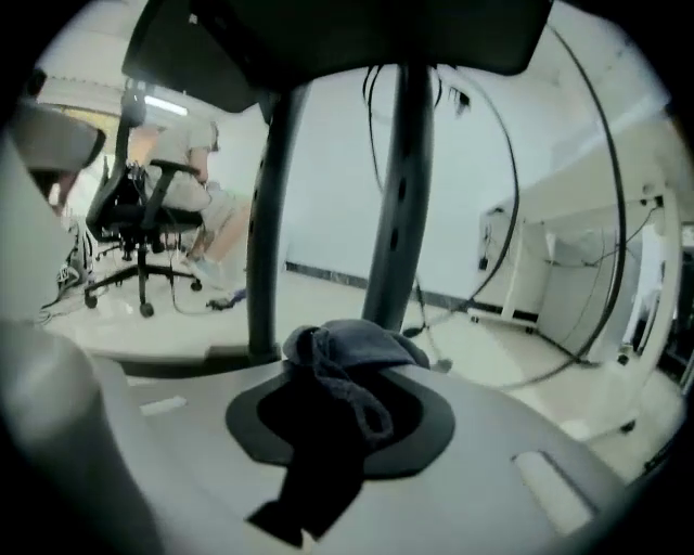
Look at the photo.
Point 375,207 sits 90.0cm from the camera.
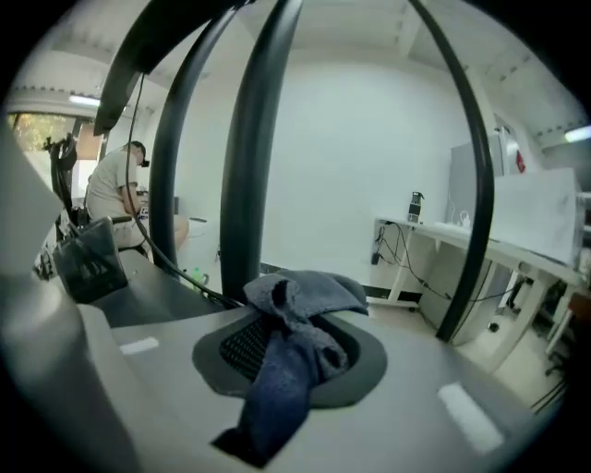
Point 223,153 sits 97.7cm from the camera.
